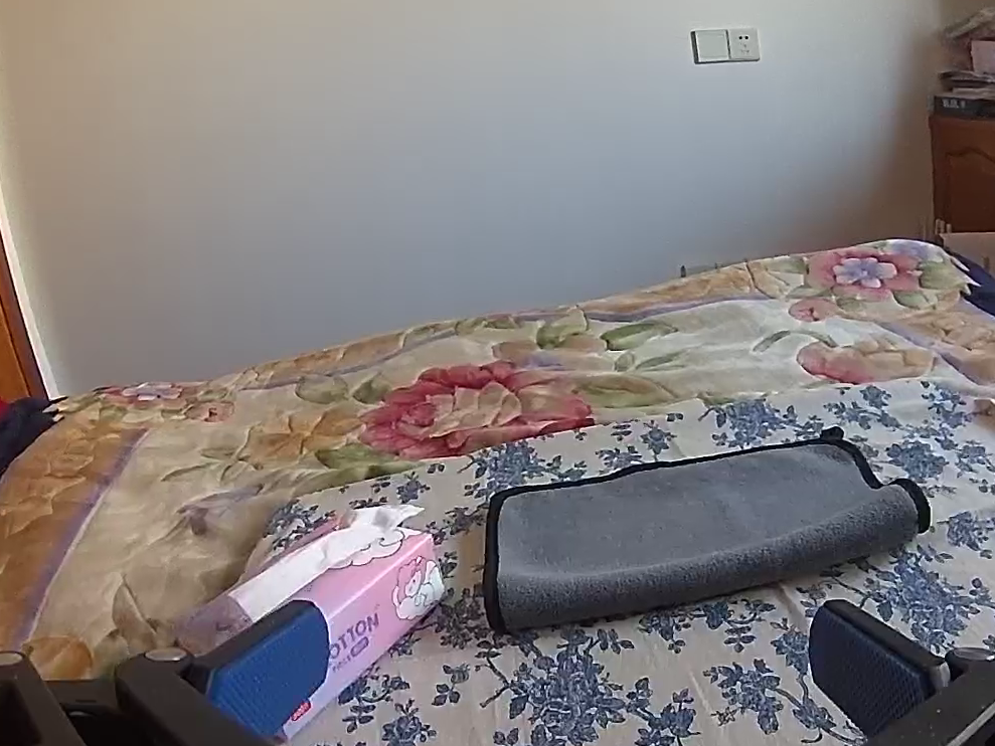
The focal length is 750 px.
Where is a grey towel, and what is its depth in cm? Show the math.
Position in the image: (642, 538)
Edge pixels: (485, 567), (917, 487)
Apparent size = √((917 - 485)² + (567 - 487)²) = 439 px
Actual size ≈ 28.9 cm
Distance from the camera = focal length · actual size / apparent size = 750 · 28.9 / 439 = 49.4 cm
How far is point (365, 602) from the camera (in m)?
0.419
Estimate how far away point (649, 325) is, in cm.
100.8
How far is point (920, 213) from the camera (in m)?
1.858
